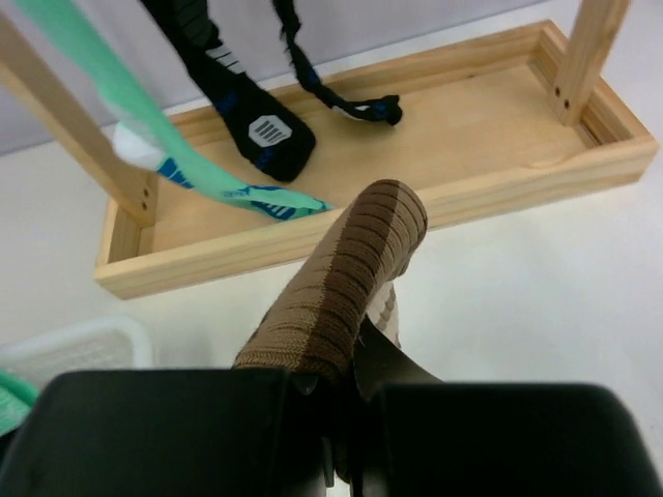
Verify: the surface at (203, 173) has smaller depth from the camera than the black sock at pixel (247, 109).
yes
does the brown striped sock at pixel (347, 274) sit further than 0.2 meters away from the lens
no
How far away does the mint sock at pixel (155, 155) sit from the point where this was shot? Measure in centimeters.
approx. 31.1 centimeters
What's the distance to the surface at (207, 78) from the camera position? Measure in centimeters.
approx. 45.2 centimeters
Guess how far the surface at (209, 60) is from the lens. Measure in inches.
approx. 17.8 inches
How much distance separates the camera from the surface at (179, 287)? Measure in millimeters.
approx. 441 millimeters
